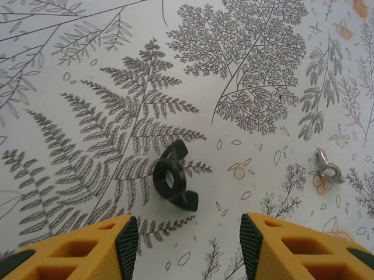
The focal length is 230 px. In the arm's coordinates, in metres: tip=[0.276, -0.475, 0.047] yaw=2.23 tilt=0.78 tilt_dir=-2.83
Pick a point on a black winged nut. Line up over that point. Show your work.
Black winged nut: at (174, 182)
Going straight down, the gripper lands at: (170, 220)
Offset right in the picture ≈ -0.002 m
Offset up in the picture ≈ 0.019 m
Picture right, in the arm's axes = (cos(yaw), sin(yaw)) = (cos(2.23), sin(2.23)) = (-0.612, 0.790)
Picture up, in the arm's axes = (-sin(yaw), cos(yaw)) = (-0.790, -0.612)
Move = offset right × picture right + offset up × picture up = -0.002 × (-0.612, 0.790) + 0.019 × (-0.790, -0.612) = (-0.014, -0.013) m
Target = tip + move = (0.276, -0.475) + (-0.014, -0.013) = (0.262, -0.488) m
Length of the move = √((-0.014)² + (-0.013)²) = 0.019 m
Lined up before the move (within 0.02 m)? 0.019 < 0.02, so yes
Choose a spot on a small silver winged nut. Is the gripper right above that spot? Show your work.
Small silver winged nut: at (327, 169)
Going straight down, the gripper lands at: (170, 220)
Offset right in the picture ≈ 0.112 m
Offset up in the picture ≈ 0.030 m
Picture right, in the arm's axes = (cos(yaw), sin(yaw)) = (cos(2.23), sin(2.23)) = (-0.612, 0.790)
Picture up, in the arm's axes = (-sin(yaw), cos(yaw)) = (-0.790, -0.612)
Move = offset right × picture right + offset up × picture up = 0.112 × (-0.612, 0.790) + 0.030 × (-0.790, -0.612) = (-0.092, 0.070) m
Target = tip + move = (0.276, -0.475) + (-0.092, 0.070) = (0.184, -0.405) m
Length of the move = √((-0.092)² + 0.070²) = 0.116 m
Lined up (within 0.02 m)? 0.116 ≥ 0.02, so no
